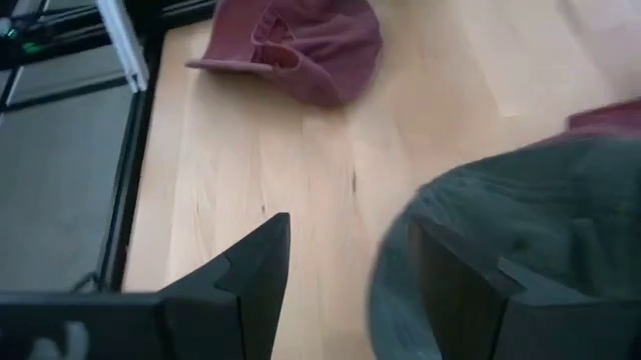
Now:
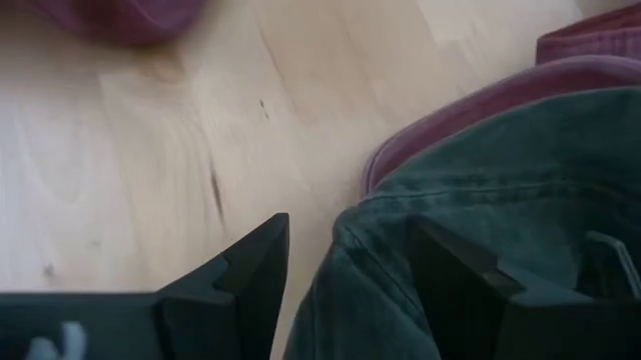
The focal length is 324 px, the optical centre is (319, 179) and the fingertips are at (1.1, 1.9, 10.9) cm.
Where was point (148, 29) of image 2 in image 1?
[337, 100]
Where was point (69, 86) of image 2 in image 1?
[288, 125]
